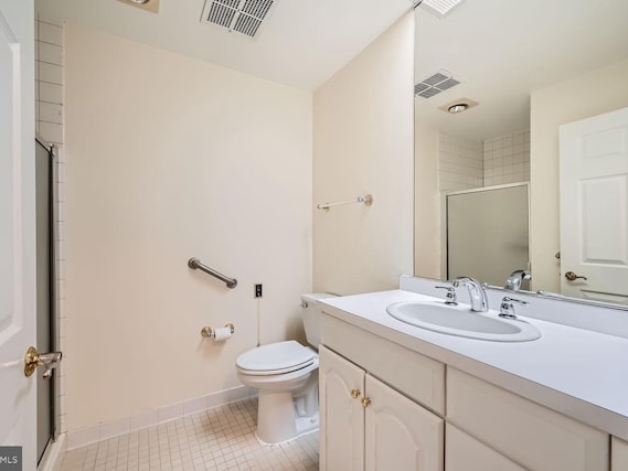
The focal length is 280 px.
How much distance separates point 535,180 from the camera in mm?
1130

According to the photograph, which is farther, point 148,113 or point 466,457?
point 148,113

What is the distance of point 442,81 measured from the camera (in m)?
1.48

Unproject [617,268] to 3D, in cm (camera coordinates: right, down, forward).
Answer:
(94, 10, 93)

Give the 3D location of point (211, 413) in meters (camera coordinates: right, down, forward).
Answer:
(-0.68, 1.17, 1.82)

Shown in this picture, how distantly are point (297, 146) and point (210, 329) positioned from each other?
1.50 metres

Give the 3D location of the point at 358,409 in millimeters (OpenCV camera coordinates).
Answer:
(161, 653, 1066)

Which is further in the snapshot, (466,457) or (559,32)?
(559,32)

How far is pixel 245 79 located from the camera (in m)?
2.00

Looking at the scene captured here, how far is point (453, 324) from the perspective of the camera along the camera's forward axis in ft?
3.91

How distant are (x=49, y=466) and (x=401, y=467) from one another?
1.60 metres

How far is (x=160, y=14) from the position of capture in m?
1.47

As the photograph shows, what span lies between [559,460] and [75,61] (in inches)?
97.2

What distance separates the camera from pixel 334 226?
6.81 feet

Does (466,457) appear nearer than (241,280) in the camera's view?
Yes

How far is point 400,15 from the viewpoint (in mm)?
1562

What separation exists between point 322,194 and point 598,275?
5.08ft

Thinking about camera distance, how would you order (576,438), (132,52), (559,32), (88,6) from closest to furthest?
(576,438), (559,32), (88,6), (132,52)

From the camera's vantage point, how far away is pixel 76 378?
1491 millimetres

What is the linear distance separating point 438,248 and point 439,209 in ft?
0.69

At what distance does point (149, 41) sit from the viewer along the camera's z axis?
5.43 ft

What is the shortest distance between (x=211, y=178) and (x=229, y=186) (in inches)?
5.1

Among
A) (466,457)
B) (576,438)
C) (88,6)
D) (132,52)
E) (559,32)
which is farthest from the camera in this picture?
(132,52)
